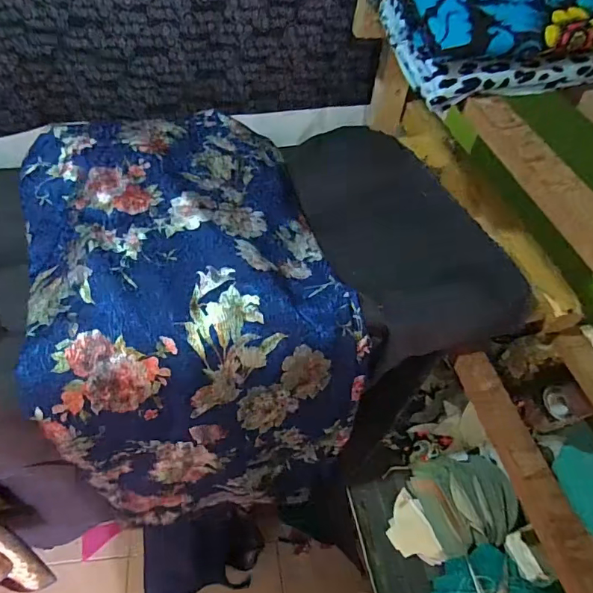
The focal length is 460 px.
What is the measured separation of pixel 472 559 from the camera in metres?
0.634

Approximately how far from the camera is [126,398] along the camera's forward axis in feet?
1.626

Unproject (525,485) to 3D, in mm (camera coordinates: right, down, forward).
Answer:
(245, 208, 514)

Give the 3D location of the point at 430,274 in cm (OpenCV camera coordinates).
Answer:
(17.0, -2.5, 61.9)

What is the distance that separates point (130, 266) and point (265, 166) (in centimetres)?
30.3

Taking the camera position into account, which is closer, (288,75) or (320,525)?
(288,75)

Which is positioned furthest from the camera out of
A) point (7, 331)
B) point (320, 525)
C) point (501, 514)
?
point (320, 525)

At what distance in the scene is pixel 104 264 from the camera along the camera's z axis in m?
0.550

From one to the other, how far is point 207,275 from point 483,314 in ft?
1.191

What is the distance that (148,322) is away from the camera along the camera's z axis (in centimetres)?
51.2

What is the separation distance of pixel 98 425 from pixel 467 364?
46.6cm

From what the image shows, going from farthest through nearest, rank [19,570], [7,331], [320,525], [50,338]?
1. [320,525]
2. [19,570]
3. [7,331]
4. [50,338]

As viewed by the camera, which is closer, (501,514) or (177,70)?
(501,514)

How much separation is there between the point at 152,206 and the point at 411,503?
0.585 meters

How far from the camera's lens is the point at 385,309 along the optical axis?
1.977 ft

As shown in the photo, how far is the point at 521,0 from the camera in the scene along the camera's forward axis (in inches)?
22.19

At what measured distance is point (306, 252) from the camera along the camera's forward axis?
0.646 metres

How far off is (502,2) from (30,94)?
793 millimetres

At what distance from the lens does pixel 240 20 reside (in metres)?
0.846

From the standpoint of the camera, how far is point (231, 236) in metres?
0.600

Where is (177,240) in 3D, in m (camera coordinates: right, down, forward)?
(-0.160, -0.072, 0.592)

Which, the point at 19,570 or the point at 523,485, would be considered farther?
the point at 19,570

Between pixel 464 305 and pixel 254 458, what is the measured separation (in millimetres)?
348
